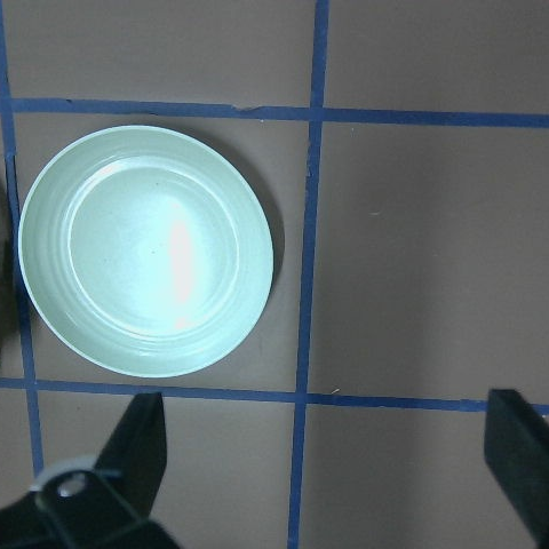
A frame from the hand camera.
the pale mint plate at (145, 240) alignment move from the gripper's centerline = 13 cm left / 1 cm up
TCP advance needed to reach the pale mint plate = 27 cm
